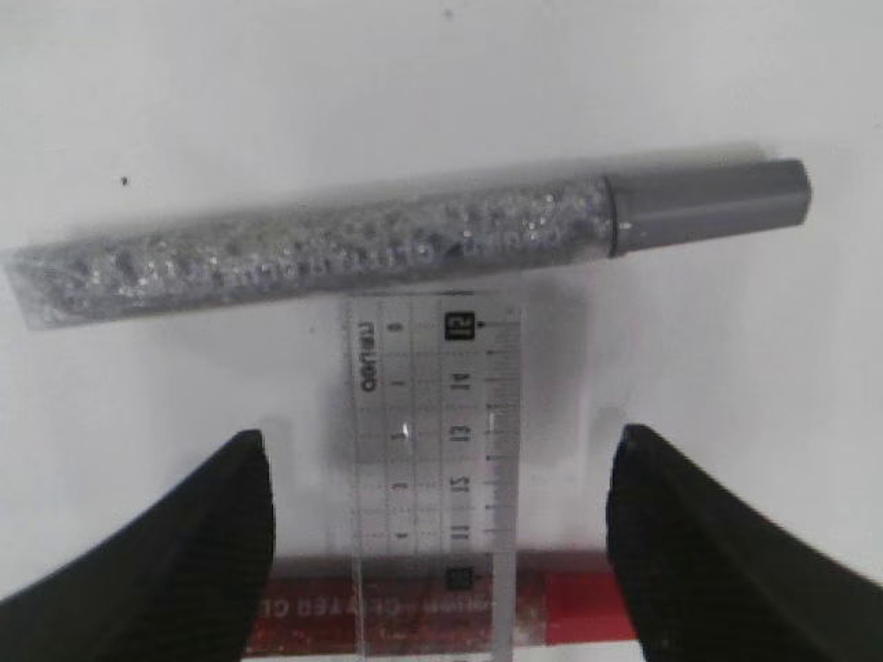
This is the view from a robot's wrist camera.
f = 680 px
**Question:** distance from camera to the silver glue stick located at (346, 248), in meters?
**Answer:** 0.107 m

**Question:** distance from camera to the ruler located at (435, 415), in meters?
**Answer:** 0.116 m

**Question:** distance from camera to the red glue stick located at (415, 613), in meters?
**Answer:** 0.132 m

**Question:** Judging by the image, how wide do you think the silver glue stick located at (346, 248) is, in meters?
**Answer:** 0.013 m

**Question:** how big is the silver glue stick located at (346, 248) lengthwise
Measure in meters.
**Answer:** 0.129 m

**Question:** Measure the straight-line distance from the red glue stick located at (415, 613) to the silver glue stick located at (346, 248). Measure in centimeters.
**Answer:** 7.4 cm

